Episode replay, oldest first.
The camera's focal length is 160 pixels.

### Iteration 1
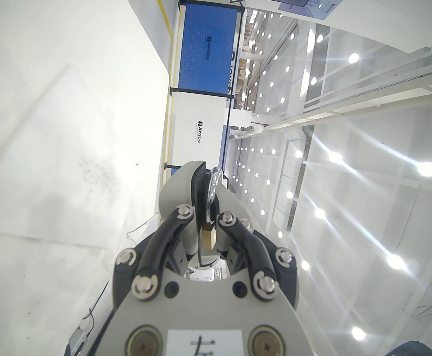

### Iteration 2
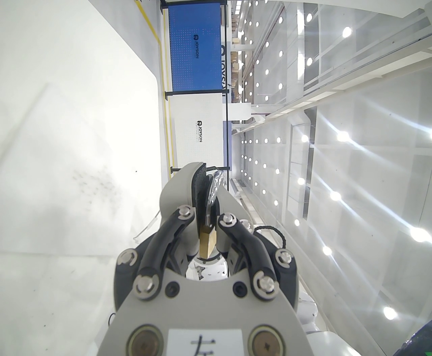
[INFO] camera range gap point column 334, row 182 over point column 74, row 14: 4.94 meters
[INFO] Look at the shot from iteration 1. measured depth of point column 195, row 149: 3.11 meters
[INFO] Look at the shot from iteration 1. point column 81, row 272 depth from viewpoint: 0.27 meters
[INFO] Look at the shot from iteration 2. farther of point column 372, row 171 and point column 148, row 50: point column 372, row 171
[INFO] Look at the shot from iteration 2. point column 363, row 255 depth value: 4.33 meters
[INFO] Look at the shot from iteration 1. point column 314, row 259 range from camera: 5.63 meters
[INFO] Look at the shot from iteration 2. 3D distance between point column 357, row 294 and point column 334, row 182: 3.45 meters
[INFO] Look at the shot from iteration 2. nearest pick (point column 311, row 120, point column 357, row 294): point column 357, row 294
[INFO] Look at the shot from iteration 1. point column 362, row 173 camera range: 4.45 meters
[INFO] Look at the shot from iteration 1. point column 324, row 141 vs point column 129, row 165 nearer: point column 129, row 165
